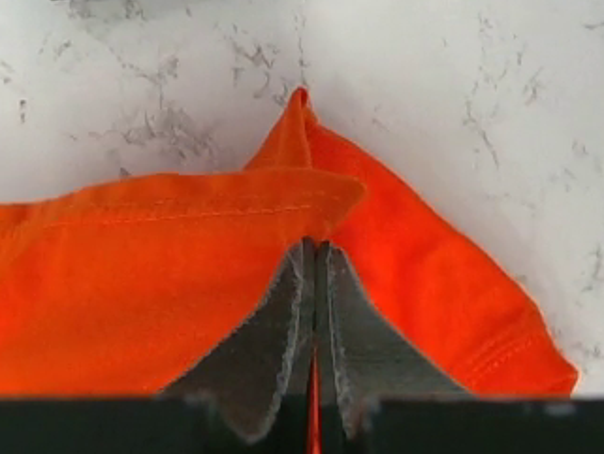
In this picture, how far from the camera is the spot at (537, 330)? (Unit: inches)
About 10.9 in from the camera.
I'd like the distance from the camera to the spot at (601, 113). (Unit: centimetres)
Depth: 29.0 cm.
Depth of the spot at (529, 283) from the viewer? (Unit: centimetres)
I'd say 28.8 cm.
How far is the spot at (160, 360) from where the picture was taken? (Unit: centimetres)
It's about 25.0 cm away.
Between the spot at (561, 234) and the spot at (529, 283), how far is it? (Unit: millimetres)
About 23 mm apart.
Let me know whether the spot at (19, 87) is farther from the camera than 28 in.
No.
